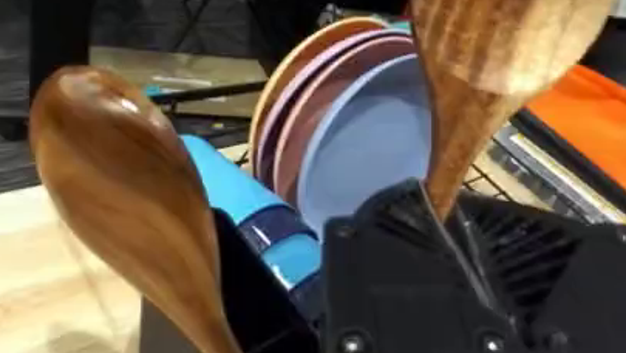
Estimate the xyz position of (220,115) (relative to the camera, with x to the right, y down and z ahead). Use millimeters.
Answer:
(-320, -212, 1939)

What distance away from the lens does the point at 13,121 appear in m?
1.62

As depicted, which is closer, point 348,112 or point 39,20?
point 348,112

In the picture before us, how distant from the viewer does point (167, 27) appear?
2.35m

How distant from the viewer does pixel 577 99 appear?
2.123 ft

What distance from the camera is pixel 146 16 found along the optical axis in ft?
7.74

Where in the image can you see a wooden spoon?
[507,6]

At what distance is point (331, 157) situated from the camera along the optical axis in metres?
0.42

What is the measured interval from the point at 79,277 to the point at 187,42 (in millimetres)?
2016

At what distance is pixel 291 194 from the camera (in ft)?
1.30

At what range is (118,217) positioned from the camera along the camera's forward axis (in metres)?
0.20

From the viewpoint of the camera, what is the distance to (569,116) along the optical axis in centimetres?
64.8

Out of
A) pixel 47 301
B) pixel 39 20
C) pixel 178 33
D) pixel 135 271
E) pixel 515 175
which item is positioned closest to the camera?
pixel 135 271

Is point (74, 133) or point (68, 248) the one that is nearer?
point (74, 133)

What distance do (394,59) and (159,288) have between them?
0.825 ft

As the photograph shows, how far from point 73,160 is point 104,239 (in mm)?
33

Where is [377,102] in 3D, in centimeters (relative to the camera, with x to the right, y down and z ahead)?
(5.0, -5.6, 42.6)

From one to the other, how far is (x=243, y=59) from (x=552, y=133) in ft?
5.93
